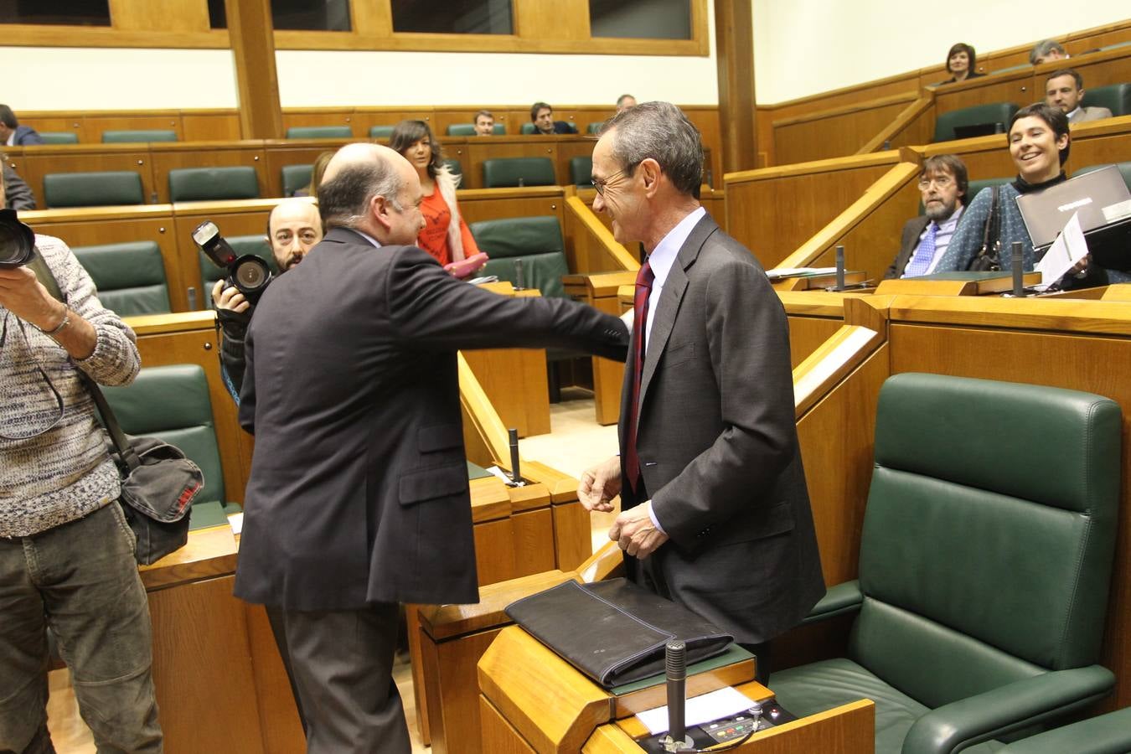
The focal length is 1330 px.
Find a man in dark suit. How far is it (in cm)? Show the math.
Location: (700, 400)
Edge pixels: (650, 102), (759, 676)
Size in pixels = sqrt((759 - 650)^2 + (676 - 102)^2) = 584 px
True size ≈ 98.5 cm
Depth = focal length * true size / size in pixels = 1330 * 98.5 / 584 = 224.3 cm
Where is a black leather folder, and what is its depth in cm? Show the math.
Location: (613, 628)
Edge pixels: (507, 613), (733, 640)
Size in pixels = sqrt((733 - 507)^2 + (640 - 613)^2) = 228 px
True size ≈ 36.2 cm
Depth = focal length * true size / size in pixels = 1330 * 36.2 / 228 = 211.2 cm
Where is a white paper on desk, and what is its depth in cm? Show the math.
Location: (700, 709)
Edge pixels: (640, 721), (751, 699)
Size in pixels = sqrt((751 - 640)^2 + (721 - 699)^2) = 113 px
True size ≈ 16.9 cm
Depth = focal length * true size / size in pixels = 1330 * 16.9 / 113 = 198.9 cm
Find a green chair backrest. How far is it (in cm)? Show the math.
Location: (986, 534)
Edge pixels: (939, 705), (1023, 384)
Size in pixels = sqrt((1023 - 939)^2 + (705 - 384)^2) = 332 px
True size ≈ 60.5 cm
Depth = focal length * true size / size in pixels = 1330 * 60.5 / 332 = 242.4 cm
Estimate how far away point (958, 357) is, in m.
2.636
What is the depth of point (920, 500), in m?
2.569
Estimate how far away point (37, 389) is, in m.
2.481
